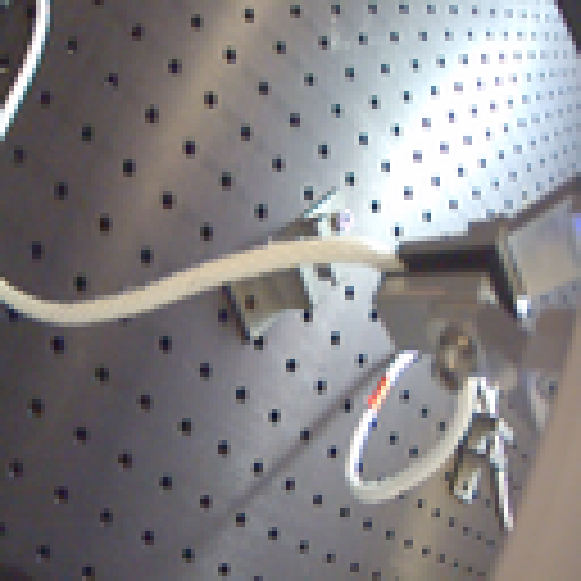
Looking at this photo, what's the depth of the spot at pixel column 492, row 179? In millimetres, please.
394 millimetres
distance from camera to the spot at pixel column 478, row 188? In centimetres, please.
38.2 centimetres
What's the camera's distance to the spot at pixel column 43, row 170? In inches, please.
7.8 inches
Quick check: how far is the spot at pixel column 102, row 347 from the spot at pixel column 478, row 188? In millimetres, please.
311 millimetres
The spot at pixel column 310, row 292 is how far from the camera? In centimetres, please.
24.7 centimetres
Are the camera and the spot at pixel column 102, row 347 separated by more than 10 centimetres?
Yes
